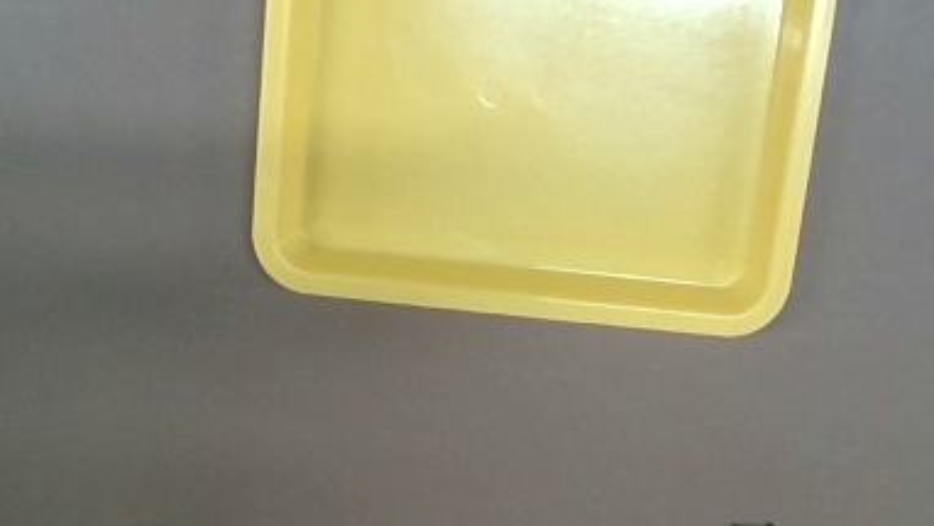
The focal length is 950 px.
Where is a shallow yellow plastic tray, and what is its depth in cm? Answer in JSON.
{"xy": [544, 84], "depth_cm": 58.7}
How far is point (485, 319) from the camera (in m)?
0.61
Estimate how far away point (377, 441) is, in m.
0.63
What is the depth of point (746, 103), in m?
0.59
